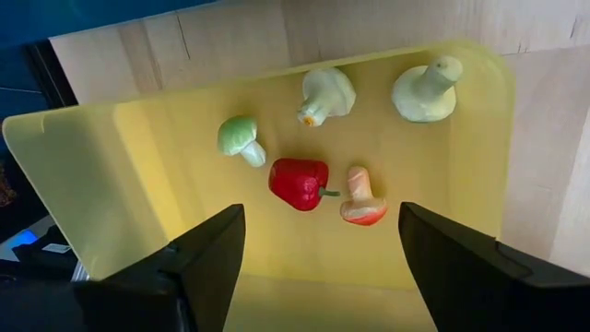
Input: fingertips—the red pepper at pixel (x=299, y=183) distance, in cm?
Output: Around 7.2 centimetres, I'd say.
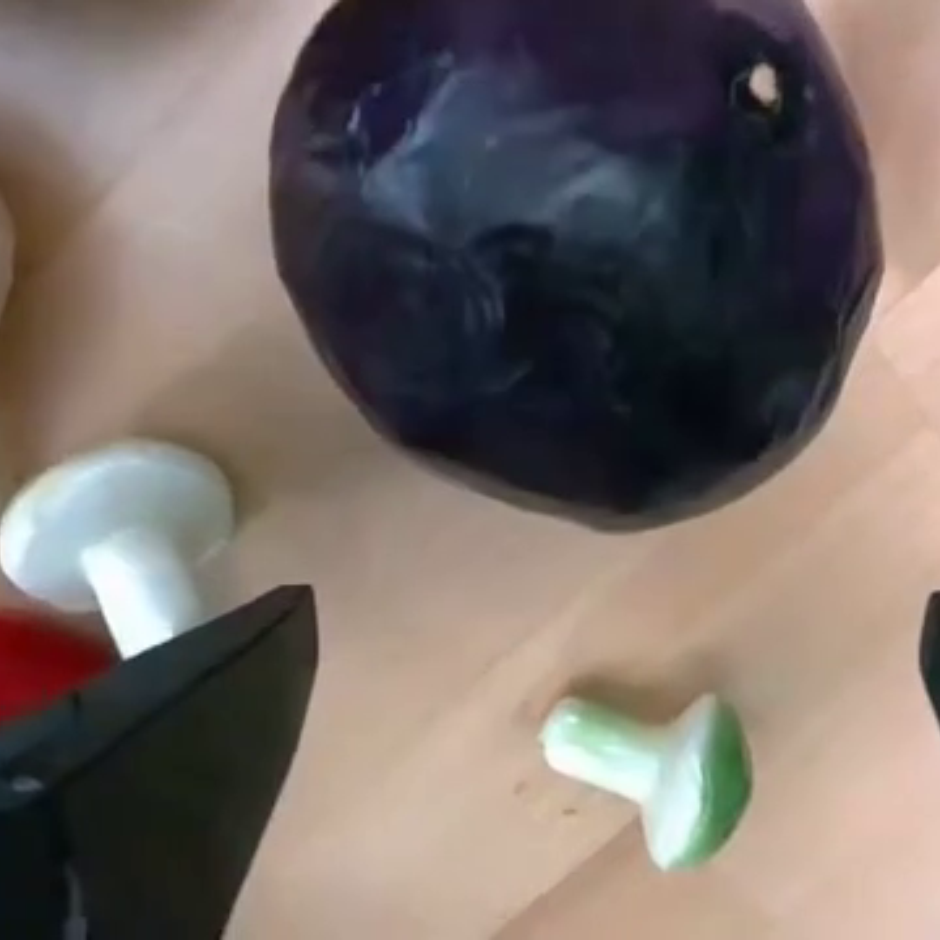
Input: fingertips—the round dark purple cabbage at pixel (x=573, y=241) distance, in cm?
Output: Around 5.3 centimetres, I'd say.
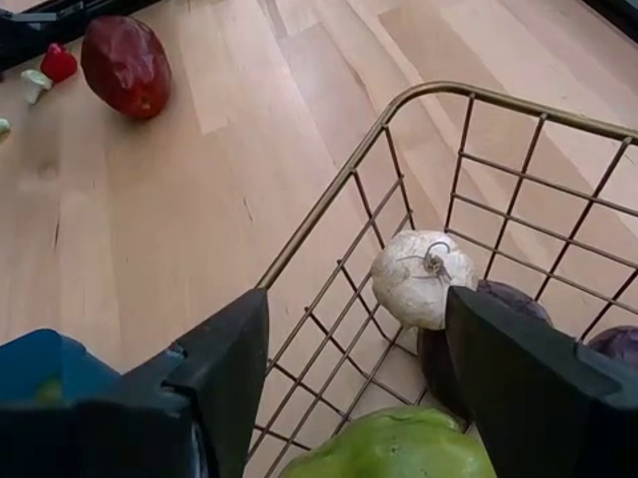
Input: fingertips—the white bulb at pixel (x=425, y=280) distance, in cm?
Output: Around 5.7 centimetres, I'd say.
